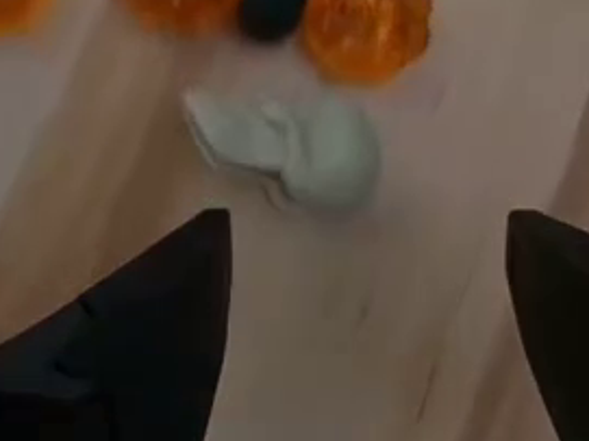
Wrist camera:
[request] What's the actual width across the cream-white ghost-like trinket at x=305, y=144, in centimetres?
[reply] 1.6 cm.
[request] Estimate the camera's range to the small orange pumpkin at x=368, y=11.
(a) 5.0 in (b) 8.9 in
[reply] (a)
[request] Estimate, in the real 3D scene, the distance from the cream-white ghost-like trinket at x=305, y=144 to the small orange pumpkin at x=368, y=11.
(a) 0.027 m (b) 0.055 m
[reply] (a)
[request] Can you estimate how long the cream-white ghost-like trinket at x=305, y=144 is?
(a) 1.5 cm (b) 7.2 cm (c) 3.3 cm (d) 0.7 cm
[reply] (c)
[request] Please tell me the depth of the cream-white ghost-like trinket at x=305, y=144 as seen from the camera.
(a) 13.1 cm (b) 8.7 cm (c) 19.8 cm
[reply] (a)
